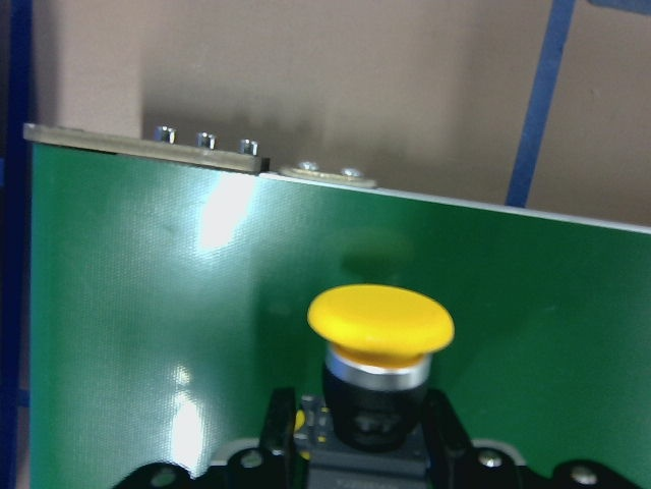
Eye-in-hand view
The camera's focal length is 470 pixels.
**Question:** by how far is the yellow button at pixel x=378, y=325 above or below the gripper axis in the wrist cam image
**Answer:** 1.6 inches up

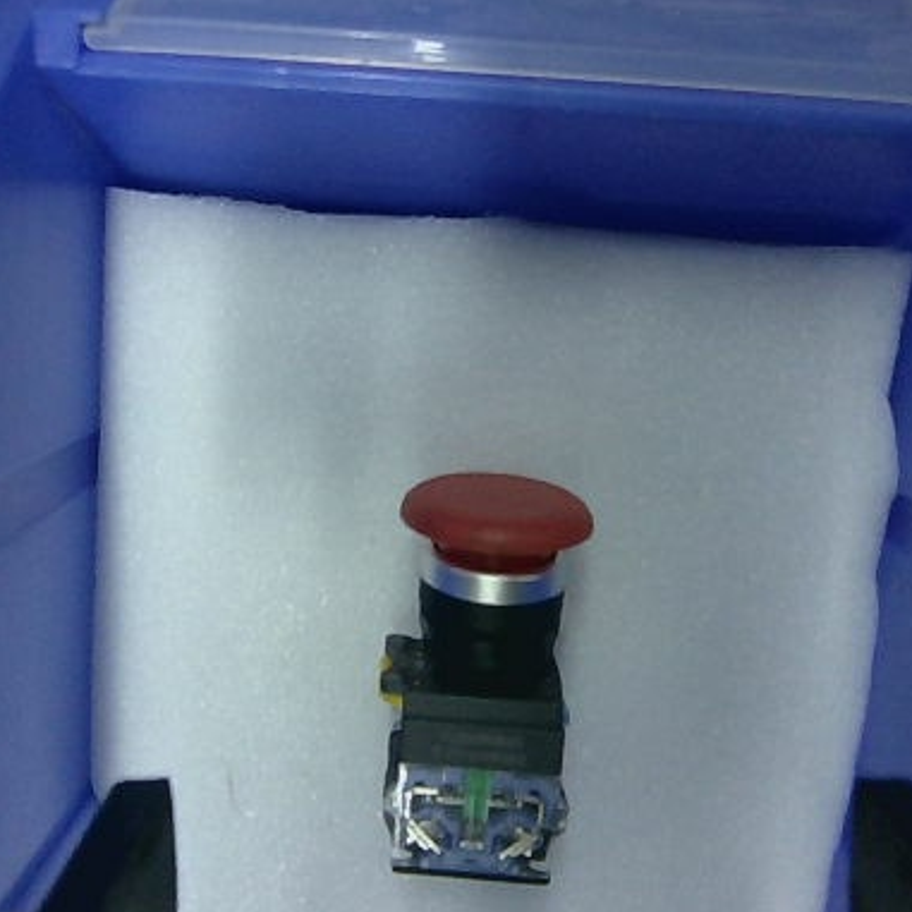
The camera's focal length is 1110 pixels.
**Question:** by how far is the red button at pixel x=491, y=523 above or below the gripper axis in the wrist cam image
**Answer:** 1.1 inches up

